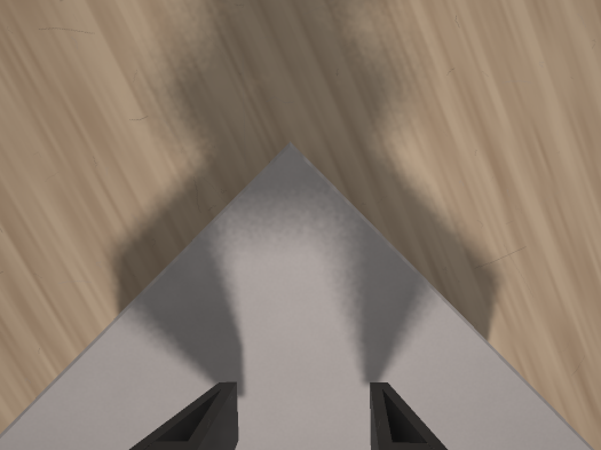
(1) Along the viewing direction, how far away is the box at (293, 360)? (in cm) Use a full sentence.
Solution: In camera coordinates, the box at (293, 360) has a depth of 10.2 cm.
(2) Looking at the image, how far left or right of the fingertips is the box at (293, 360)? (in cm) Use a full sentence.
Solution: The horizontal offset in the image from the tool tip to the box at (293, 360) is 0.4 cm to the left.
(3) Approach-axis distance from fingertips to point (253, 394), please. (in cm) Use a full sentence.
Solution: Counting only the direction the gripper points, point (253, 394) is ahead of the jaw tips by 1.0 cm.
